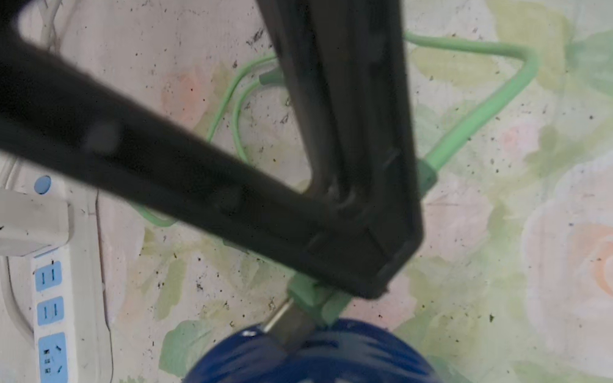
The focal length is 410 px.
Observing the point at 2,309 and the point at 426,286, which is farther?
the point at 2,309

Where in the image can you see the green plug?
(317, 299)

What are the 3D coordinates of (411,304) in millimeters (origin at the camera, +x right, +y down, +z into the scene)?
(52, 53, 197)

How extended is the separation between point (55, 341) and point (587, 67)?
0.354m

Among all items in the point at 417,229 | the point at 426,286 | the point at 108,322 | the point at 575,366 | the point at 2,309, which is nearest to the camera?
the point at 417,229

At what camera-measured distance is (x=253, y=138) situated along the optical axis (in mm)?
265

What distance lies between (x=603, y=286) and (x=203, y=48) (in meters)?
0.269

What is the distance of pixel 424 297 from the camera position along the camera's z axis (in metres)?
0.195

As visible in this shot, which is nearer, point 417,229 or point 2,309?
point 417,229

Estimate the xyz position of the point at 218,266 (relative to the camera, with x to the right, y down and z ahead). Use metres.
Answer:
(-0.057, 0.046, 0.263)

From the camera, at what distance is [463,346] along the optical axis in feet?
0.598

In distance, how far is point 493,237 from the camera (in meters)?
0.185

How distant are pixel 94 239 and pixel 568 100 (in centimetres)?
30.9

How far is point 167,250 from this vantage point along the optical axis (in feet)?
0.945

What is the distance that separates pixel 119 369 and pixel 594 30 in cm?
34.1

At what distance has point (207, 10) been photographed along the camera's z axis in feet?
0.998

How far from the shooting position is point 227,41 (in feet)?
0.952

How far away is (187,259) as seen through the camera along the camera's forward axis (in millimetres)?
277
